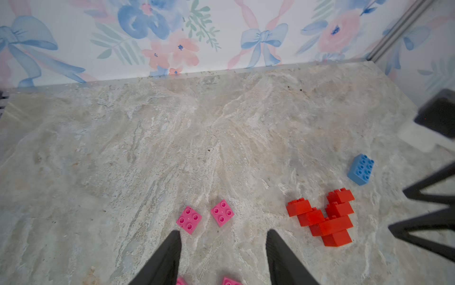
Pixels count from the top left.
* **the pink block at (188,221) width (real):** 3.2 cm
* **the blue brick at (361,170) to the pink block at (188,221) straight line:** 38.3 cm
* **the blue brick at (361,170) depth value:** 35.6 cm
